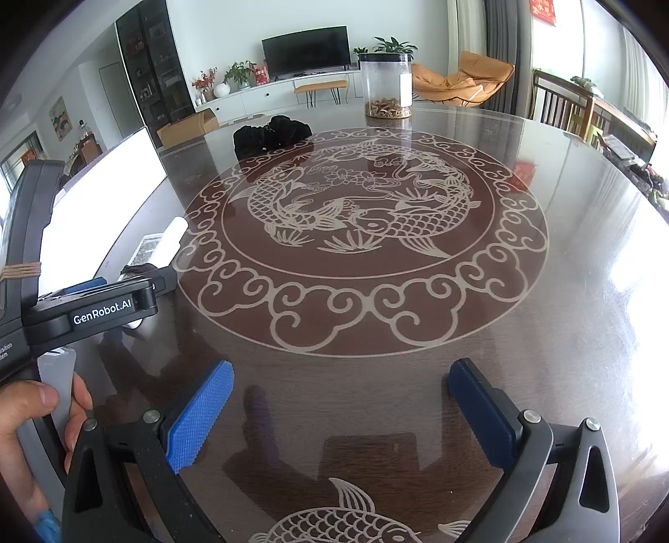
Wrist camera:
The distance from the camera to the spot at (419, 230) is 179 mm.
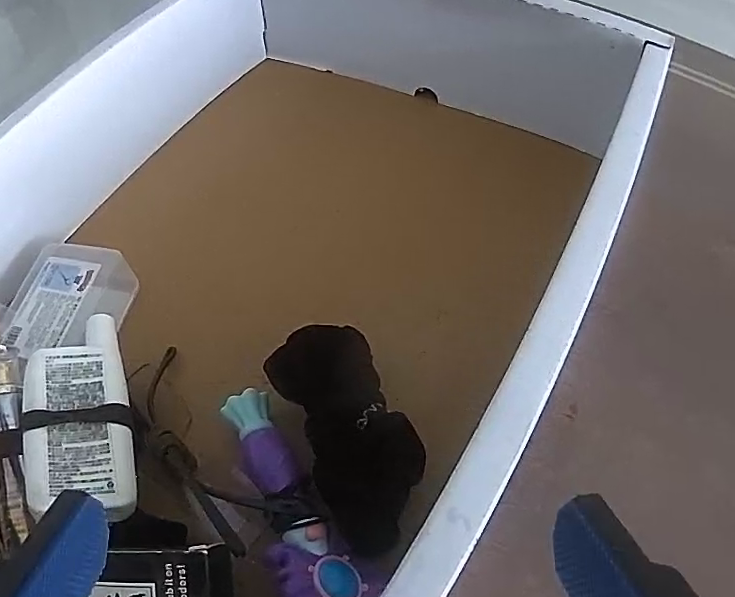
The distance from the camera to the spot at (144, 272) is 333 mm.
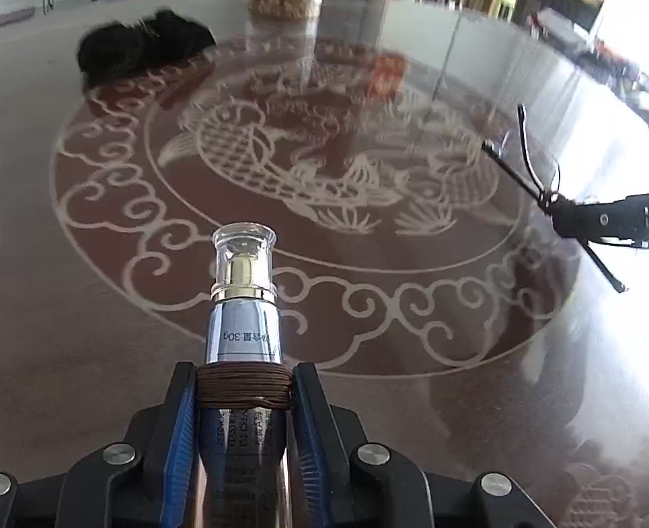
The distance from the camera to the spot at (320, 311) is 168 mm.
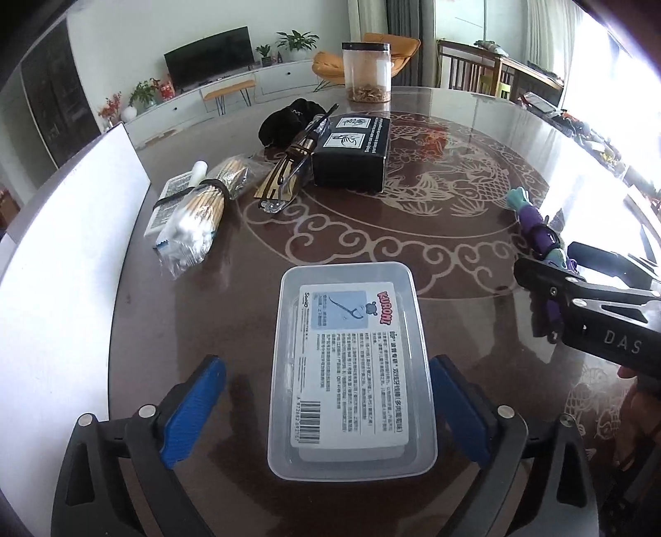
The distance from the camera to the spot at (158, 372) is 126 mm.
